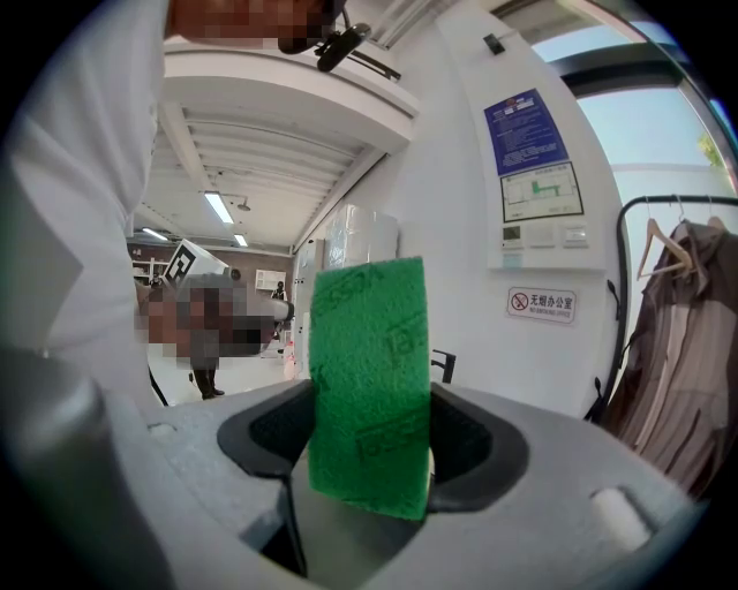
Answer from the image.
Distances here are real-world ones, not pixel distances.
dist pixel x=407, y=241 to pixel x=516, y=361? 88.6 cm.
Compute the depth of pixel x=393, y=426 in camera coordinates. 7.6 cm.
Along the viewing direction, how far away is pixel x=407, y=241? 109.4 cm.
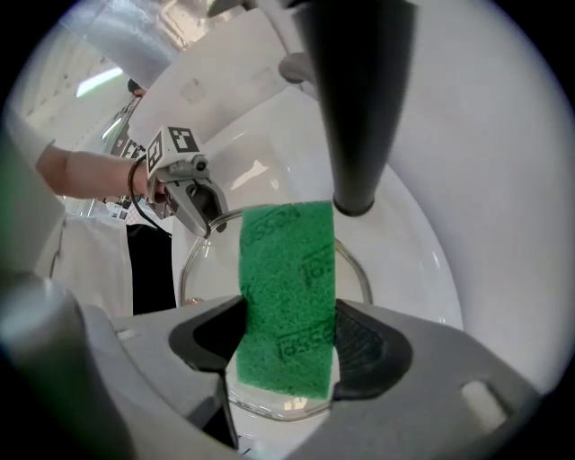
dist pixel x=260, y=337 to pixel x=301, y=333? 3.5 cm.
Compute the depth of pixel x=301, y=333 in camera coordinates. 9.2 cm.
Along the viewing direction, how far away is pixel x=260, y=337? 9.4 cm.
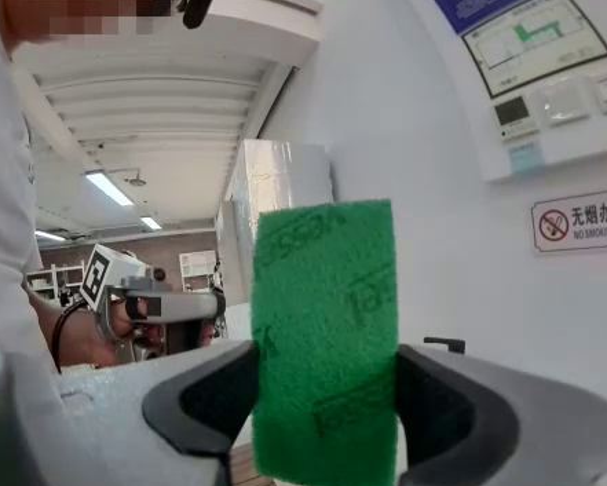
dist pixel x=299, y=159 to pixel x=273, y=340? 84.9 cm.
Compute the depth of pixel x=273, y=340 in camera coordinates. 9.2 cm.
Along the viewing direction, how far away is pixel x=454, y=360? 6.1 cm.
